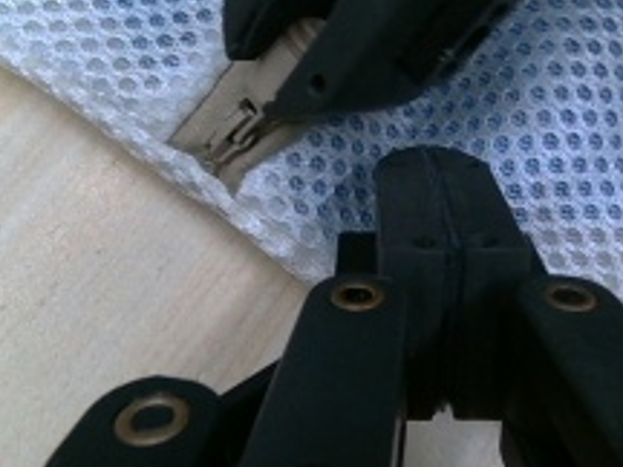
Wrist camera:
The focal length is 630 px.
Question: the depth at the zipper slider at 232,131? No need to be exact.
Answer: about 0.11 m

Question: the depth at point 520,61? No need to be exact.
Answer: about 0.11 m

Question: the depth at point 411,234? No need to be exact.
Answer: about 0.07 m

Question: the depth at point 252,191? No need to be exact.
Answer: about 0.11 m

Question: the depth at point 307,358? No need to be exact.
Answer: about 0.05 m

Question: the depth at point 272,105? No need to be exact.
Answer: about 0.09 m

